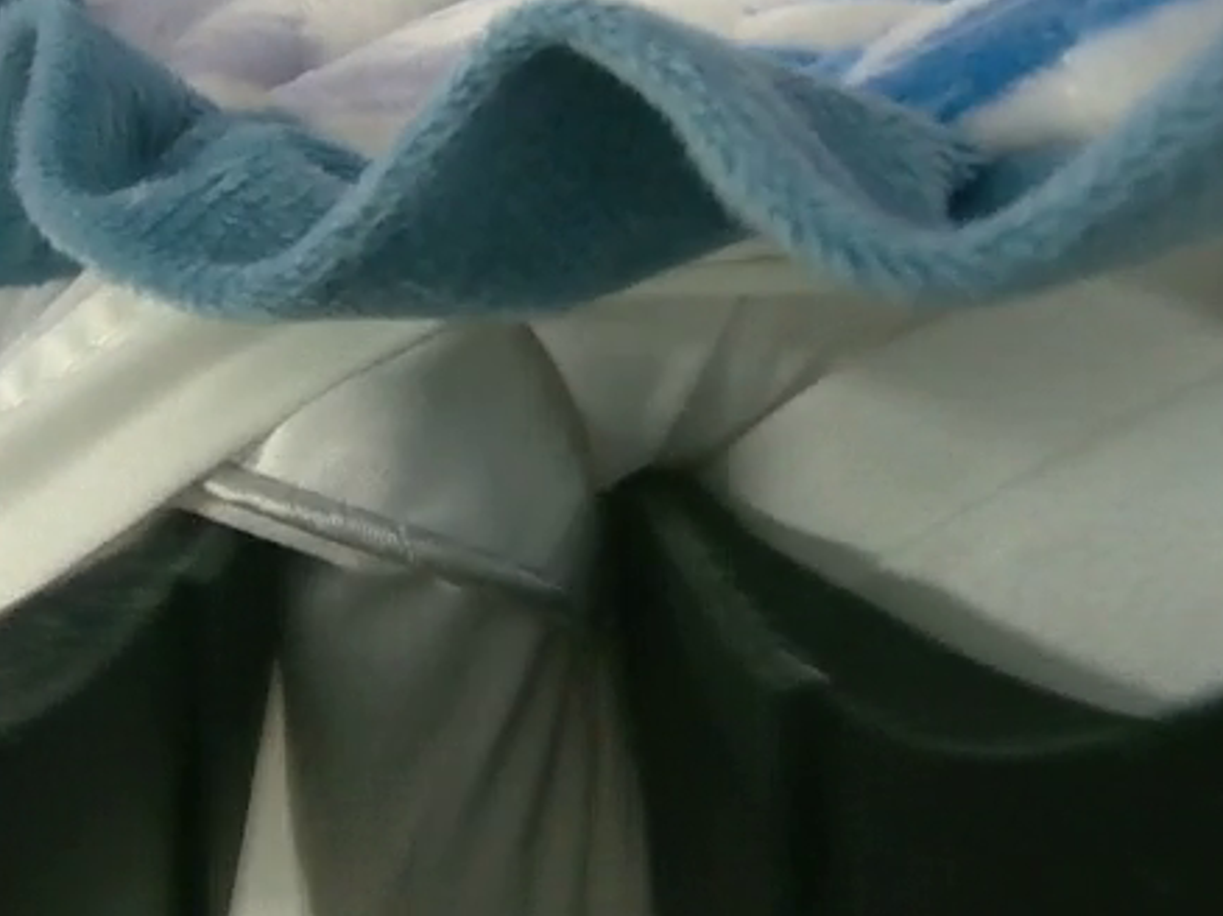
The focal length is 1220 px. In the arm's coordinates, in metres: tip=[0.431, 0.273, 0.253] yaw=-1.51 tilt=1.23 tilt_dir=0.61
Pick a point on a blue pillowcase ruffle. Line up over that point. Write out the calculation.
Blue pillowcase ruffle: pixel (473, 163)
Where the gripper would land: (449, 465)
Gap right in the picture ≈ 0.059 m
Gap up in the picture ≈ 0.024 m
Picture right, in the arm's axes = (cos(yaw), sin(yaw)) = (cos(-1.51), sin(-1.51)) = (0.061, -0.998)
Picture up, in the arm's axes = (-sin(yaw), cos(yaw)) = (0.998, 0.061)
Move = gap right × picture right + gap up × picture up = 0.059 × (0.061, -0.998) + 0.024 × (0.998, 0.061) = (0.028, -0.057) m
Target = tip + move = (0.431, 0.273) + (0.028, -0.057) = (0.459, 0.216) m
Distance to move = √(0.028² + (-0.057)²) = 0.064 m
Lined up before the move (within 0.02 m)? 0.064 ≥ 0.02, so no
